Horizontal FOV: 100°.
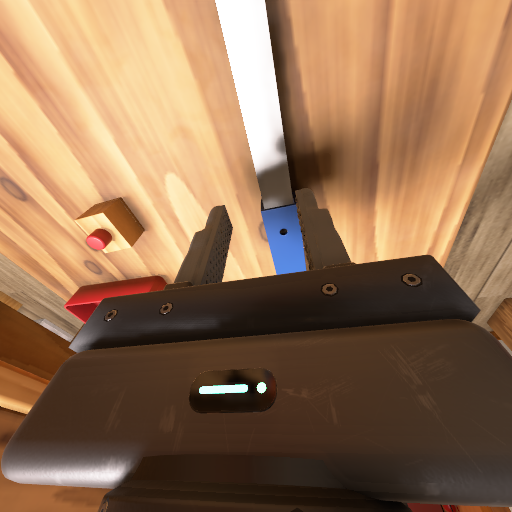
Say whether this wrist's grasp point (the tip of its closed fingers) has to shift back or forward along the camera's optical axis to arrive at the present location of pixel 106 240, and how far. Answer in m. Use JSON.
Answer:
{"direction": "forward", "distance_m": 0.043}

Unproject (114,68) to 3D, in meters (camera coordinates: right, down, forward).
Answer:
(-0.097, -0.128, 0.145)

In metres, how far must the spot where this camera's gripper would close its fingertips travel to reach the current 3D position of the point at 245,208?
0.065

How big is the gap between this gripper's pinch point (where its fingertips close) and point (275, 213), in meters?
0.035

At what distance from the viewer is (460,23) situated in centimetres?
12.6

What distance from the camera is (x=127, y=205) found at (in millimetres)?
214

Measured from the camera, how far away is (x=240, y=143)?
0.567ft

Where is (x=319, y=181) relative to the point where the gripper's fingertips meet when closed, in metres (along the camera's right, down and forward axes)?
(0.053, -0.035, 0.041)

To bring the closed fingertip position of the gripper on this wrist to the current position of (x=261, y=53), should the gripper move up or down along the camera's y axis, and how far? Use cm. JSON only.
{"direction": "up", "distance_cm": 8.3}

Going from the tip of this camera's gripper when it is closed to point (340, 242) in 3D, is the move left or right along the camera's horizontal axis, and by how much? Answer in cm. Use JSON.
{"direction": "right", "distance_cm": 3.2}

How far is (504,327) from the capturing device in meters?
1.429

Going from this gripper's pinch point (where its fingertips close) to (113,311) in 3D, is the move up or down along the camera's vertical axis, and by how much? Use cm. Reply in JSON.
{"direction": "down", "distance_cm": 5.1}

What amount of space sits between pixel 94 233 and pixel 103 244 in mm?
12

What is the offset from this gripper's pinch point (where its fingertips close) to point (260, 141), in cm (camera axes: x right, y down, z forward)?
(-0.1, -4.9, 0.1)

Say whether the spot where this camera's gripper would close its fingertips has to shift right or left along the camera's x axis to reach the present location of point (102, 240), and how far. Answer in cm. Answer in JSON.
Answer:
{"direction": "left", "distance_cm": 14.0}

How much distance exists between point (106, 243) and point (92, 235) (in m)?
0.012

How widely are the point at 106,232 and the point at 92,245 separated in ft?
0.053

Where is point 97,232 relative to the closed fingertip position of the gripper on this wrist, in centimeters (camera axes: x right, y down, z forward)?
(-14.5, 1.1, 4.0)

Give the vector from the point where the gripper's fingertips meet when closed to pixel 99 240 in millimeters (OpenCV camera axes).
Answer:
(-142, 19, 38)

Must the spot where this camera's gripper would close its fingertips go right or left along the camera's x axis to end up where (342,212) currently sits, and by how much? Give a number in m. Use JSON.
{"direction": "right", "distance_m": 0.081}
